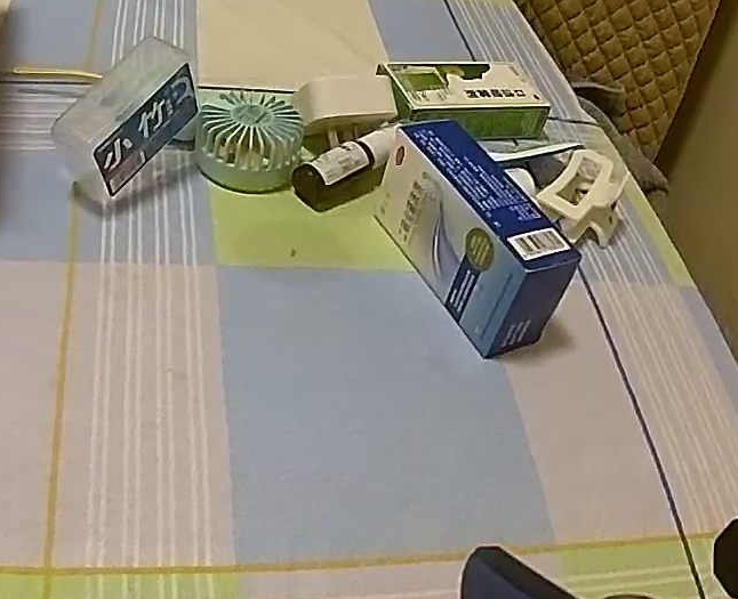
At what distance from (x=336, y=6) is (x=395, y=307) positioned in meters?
0.340

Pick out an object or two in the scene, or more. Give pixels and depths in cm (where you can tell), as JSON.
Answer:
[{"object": "small bottle", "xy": [337, 173], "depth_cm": 49.0}, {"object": "table", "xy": [126, 447], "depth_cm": 35.4}, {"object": "long carton", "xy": [480, 236], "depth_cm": 42.4}, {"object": "flat carton", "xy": [468, 94], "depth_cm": 57.6}, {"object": "small fan", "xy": [251, 145], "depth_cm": 48.5}, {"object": "clear case", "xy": [131, 139]}]

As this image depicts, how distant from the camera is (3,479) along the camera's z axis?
1.072 ft

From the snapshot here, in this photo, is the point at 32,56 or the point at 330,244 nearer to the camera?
the point at 330,244

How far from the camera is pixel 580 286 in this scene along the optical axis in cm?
50.6

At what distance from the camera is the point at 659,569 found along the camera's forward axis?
14.83 inches

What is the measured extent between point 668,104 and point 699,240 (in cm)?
20.9

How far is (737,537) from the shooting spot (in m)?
0.183

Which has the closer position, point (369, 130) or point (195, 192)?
point (195, 192)

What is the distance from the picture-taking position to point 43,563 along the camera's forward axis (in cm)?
30.6

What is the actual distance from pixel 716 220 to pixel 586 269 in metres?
0.753

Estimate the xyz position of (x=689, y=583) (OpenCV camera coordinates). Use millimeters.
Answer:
(159, 132, 376)

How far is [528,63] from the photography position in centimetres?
69.2

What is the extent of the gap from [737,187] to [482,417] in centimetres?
87.7

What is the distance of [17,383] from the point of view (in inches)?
14.22

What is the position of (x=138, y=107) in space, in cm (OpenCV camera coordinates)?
(-11.8, -10.2, 42.9)

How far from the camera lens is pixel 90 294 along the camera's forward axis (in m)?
0.410

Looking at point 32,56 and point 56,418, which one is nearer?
point 56,418
